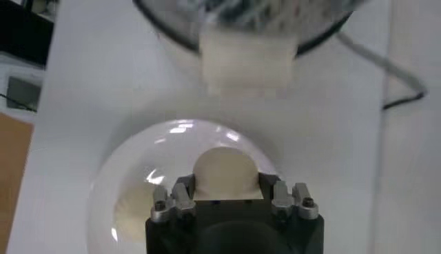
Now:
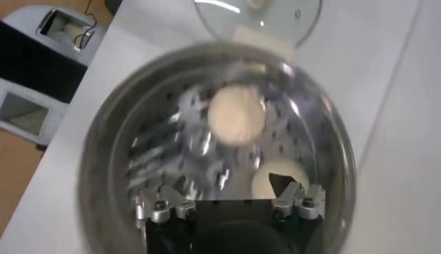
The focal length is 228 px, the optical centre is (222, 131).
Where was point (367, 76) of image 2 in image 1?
out of view
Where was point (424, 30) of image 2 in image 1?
out of view
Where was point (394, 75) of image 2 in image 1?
out of view
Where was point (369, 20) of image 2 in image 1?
out of view
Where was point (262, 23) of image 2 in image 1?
out of view
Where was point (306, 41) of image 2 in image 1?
out of view
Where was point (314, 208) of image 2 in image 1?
on the gripper
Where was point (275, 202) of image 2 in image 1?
on the gripper
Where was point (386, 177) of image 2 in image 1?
out of view
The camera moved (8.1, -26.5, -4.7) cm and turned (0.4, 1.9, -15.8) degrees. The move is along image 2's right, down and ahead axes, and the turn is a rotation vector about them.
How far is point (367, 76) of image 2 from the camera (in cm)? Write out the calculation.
In image 1: out of view, so can't triangulate
Depth ≈ 50.3 cm
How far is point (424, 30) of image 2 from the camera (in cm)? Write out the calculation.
In image 1: out of view, so can't triangulate
Depth ≈ 52.4 cm
